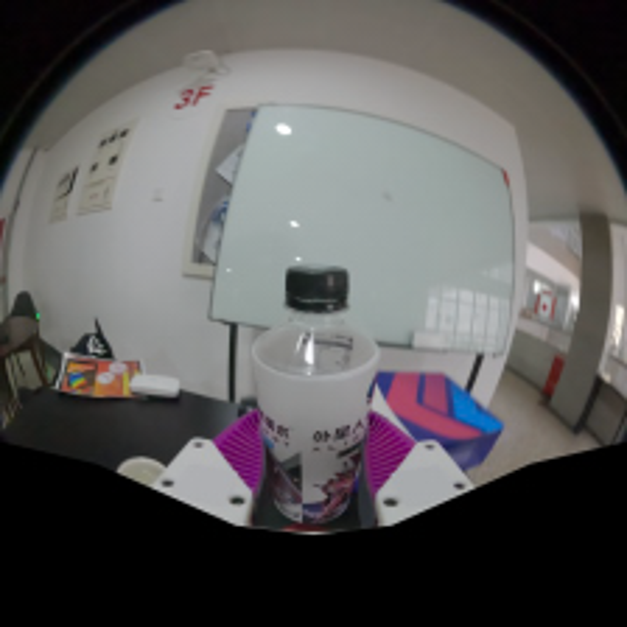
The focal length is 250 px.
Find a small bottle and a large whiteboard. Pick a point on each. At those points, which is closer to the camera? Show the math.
Small bottle: at (314, 373), depth ≈ 8.9 cm
Large whiteboard: at (421, 225), depth ≈ 78.7 cm
Compare the depths: 8.9 < 78.7
Answer: small bottle
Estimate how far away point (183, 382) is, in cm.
133.0
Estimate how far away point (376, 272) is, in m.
0.796
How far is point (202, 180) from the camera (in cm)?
107.1
